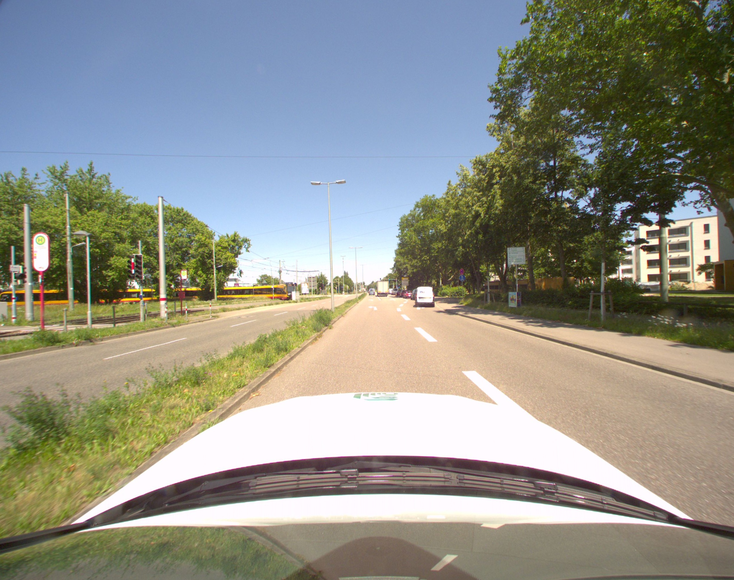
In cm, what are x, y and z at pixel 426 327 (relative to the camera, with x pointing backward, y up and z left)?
(-1136, -159, -223)

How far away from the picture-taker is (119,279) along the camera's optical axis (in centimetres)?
3854

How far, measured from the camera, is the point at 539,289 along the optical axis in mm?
23131

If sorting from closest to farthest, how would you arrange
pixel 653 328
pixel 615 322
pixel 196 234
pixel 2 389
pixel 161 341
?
pixel 2 389
pixel 653 328
pixel 615 322
pixel 161 341
pixel 196 234

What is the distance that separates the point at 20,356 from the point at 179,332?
15.0 ft

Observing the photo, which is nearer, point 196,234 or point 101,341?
point 101,341

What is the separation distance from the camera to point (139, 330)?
12.4 metres

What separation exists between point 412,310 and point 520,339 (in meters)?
12.0

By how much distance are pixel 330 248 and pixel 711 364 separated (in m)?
16.5

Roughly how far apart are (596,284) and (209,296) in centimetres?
5468

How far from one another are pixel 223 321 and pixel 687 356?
1951 cm

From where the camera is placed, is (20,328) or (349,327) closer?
(349,327)

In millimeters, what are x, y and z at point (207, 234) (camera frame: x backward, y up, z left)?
(-56828, 10945, 34009)

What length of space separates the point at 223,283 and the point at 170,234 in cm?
1404

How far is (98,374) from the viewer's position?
5692 mm

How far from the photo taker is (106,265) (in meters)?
38.2

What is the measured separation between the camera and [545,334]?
8585mm

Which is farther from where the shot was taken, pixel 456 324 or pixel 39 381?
pixel 456 324

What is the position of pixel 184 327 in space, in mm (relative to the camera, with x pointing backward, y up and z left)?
(-14455, -2025, 9887)

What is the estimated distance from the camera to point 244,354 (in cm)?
599

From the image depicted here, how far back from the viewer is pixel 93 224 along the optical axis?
37909 millimetres

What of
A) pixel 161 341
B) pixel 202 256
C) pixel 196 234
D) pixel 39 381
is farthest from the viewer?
pixel 196 234

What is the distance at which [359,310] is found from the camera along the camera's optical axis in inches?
845
